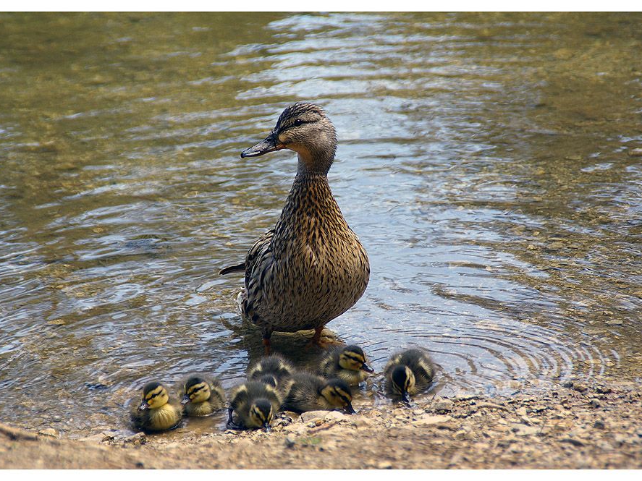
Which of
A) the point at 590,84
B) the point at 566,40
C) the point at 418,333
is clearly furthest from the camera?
the point at 566,40

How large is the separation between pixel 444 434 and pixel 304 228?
2.57 m

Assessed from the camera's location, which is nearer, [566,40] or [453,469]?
[453,469]

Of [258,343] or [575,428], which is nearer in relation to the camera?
[575,428]

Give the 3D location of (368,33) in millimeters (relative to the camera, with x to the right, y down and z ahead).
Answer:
(867, -3756, 28914)

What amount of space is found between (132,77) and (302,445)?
684 inches

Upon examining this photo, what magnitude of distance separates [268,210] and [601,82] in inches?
310

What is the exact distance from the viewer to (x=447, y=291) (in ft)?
42.3

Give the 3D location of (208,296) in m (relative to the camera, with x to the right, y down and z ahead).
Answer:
(-0.95, 0.47, 13.34)

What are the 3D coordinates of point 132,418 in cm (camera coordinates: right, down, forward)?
(-115, 108, 969)

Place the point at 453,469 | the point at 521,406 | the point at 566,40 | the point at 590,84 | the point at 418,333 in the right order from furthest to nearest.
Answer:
the point at 566,40 → the point at 590,84 → the point at 418,333 → the point at 521,406 → the point at 453,469

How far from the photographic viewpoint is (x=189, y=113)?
72.6 ft

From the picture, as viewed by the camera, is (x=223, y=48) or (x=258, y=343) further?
(x=223, y=48)

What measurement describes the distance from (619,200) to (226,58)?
12.0 m

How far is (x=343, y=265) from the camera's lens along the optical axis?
34.9ft

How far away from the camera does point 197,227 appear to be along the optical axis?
15.8 meters

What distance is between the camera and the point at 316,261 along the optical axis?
1055 cm

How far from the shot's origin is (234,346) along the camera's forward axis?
11.9 m

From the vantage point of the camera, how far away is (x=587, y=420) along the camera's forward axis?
8.71m

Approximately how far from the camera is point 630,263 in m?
13.3

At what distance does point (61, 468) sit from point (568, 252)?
7379 mm

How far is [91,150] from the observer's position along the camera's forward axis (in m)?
19.7

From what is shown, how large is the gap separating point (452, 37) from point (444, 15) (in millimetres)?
2829
